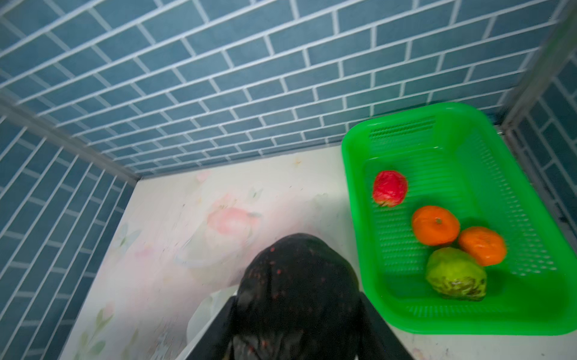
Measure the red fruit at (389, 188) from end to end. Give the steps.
True span: about 7.1 cm
Opposite edges: (388, 206), (392, 170)
Apparent span = sqrt((392 - 388)^2 + (206 - 170)^2) = 36 px
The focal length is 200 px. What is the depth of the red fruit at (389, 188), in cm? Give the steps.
Depth = focal length * true span / apparent span = 200 * 7.1 / 36 = 39.4 cm
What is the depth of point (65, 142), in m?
0.63
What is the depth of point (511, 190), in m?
0.33
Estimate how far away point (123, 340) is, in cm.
51.0
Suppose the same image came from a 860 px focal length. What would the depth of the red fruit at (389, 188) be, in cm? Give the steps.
Depth = focal length * true span / apparent span = 860 * 7.1 / 36 = 169.6 cm
